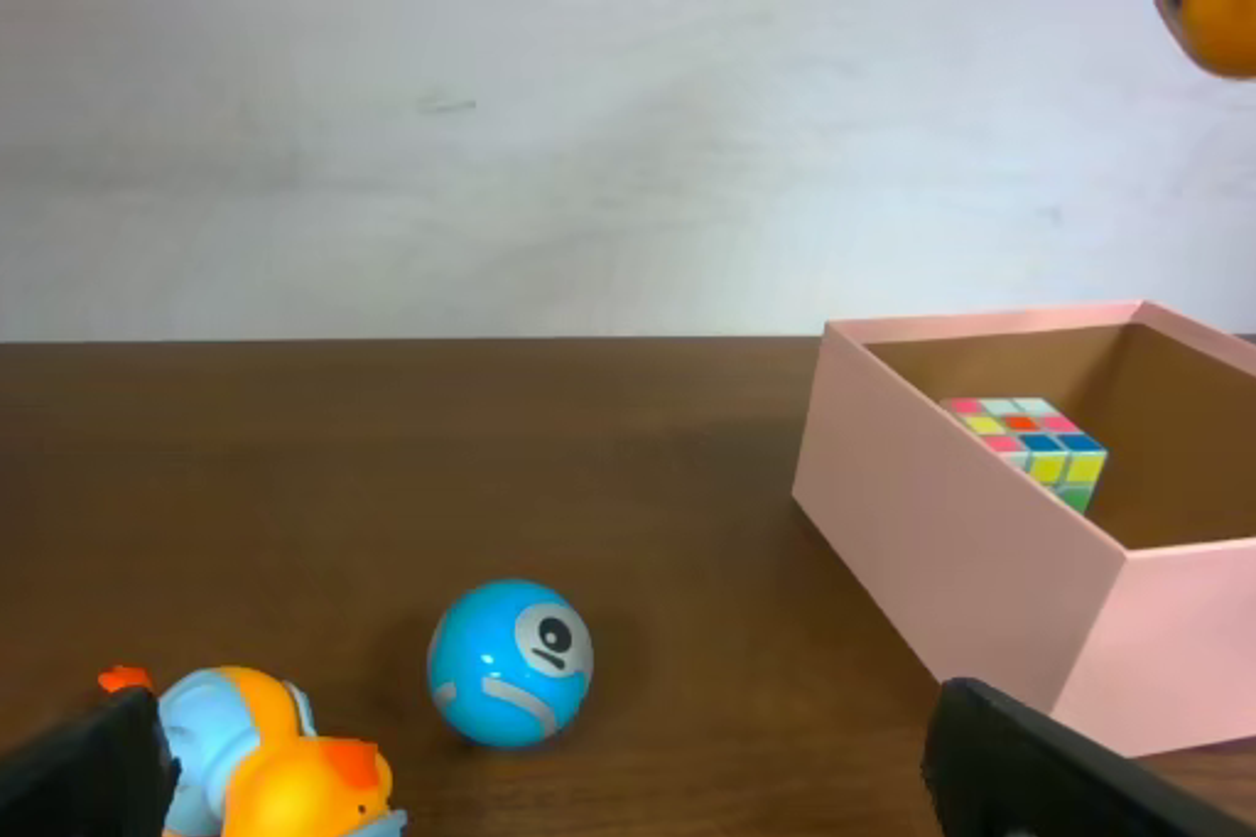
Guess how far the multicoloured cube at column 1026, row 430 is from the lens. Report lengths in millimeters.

I'd estimate 381 mm.

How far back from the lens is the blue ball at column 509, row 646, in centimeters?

Roughly 26.1 cm from the viewpoint.

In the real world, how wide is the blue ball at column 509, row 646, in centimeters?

Around 5.5 cm, I'd say.

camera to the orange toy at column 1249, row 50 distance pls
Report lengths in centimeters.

Depth: 20.2 cm.

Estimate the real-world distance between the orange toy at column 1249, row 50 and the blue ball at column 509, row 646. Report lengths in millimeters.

It's about 262 mm.

